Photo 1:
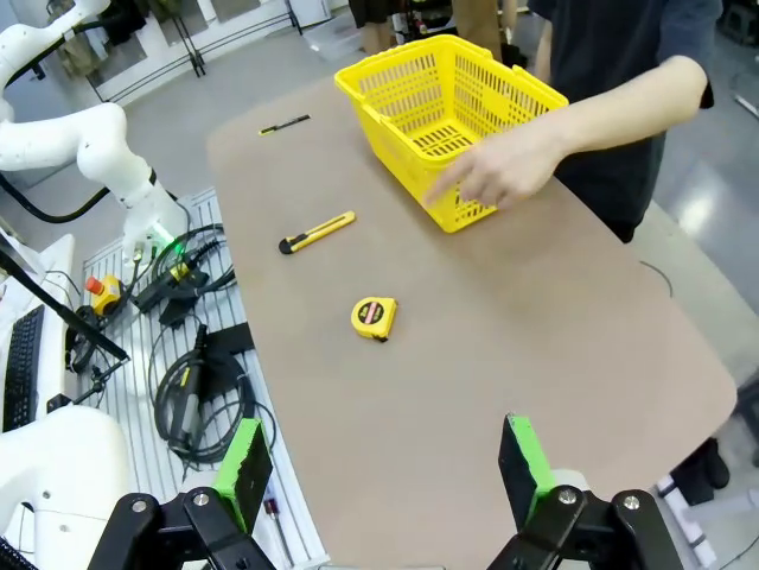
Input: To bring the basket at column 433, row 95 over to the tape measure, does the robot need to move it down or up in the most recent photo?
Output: down
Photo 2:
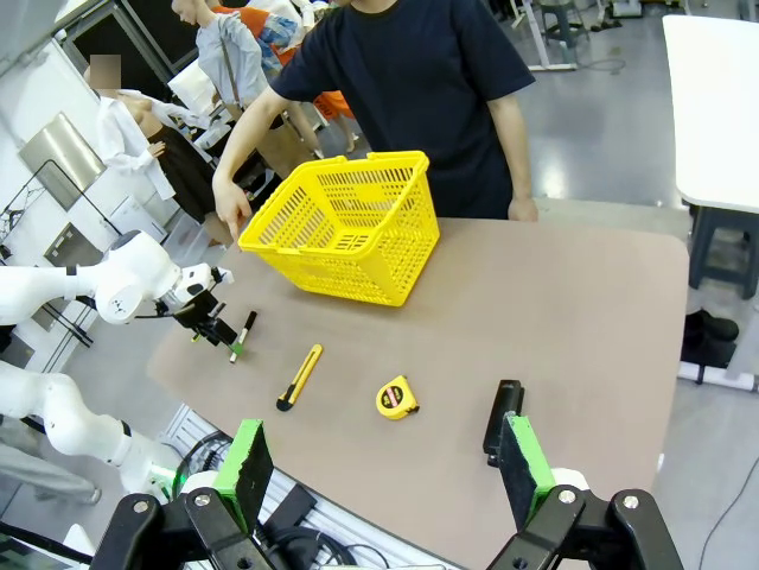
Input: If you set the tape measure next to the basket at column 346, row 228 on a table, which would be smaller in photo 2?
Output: the tape measure
